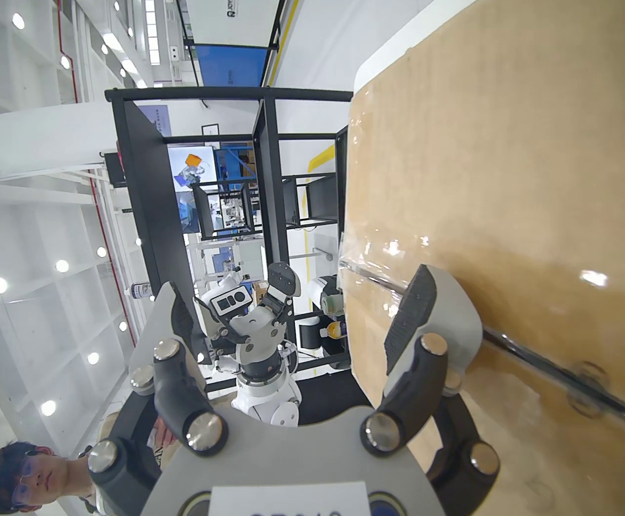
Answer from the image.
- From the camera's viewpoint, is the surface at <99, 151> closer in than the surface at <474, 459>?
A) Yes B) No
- B
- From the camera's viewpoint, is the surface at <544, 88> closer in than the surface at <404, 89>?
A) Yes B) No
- A
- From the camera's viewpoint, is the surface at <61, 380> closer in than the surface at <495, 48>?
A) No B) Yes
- A
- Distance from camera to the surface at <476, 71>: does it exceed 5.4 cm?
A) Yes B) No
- A
